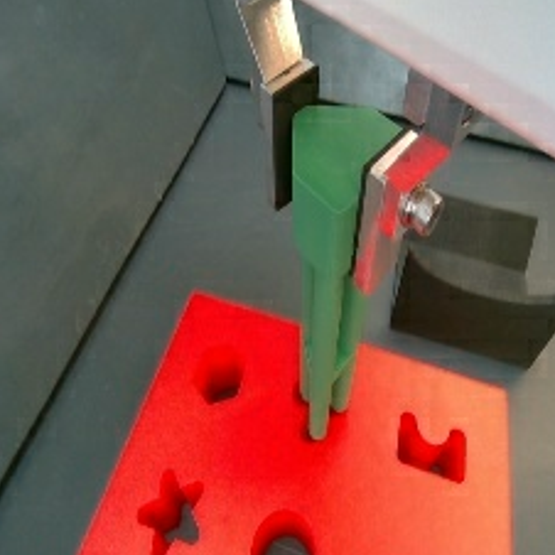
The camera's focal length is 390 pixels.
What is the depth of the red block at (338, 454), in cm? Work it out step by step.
Actual span ≈ 23.4 cm
Endpoints: (124, 454), (507, 454)
Span in pixels = 507 - 124 = 383 px
Depth = focal length * actual span / span in pixels = 390 * 23.4 / 383 = 23.8 cm
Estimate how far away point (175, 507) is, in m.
0.245
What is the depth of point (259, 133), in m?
0.456
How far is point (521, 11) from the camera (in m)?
0.061
